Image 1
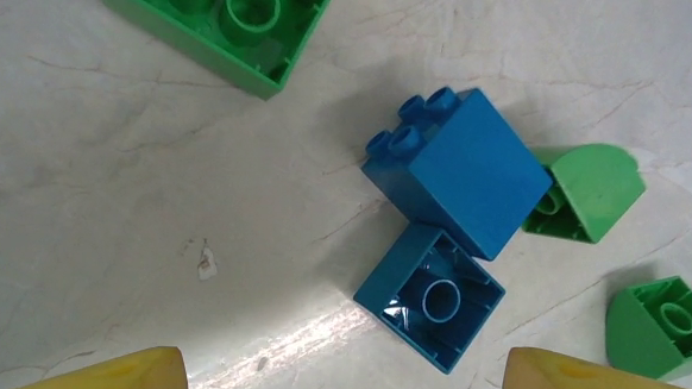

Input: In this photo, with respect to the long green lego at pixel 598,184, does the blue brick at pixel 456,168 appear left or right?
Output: left
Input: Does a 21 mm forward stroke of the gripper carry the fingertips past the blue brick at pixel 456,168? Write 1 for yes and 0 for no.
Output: 0
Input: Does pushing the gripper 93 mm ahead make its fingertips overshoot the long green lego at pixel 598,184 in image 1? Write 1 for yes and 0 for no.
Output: 1
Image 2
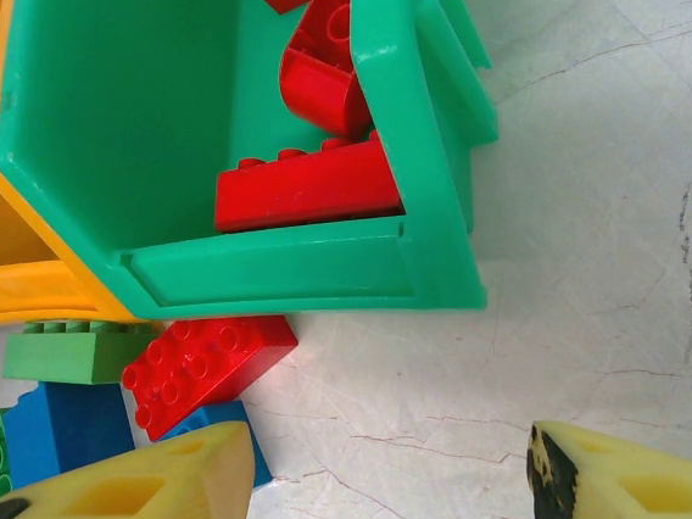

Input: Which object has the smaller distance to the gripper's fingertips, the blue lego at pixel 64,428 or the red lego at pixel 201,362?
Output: the red lego
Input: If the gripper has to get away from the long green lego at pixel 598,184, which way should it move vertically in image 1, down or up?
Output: down
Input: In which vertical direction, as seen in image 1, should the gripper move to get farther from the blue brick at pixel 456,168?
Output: down
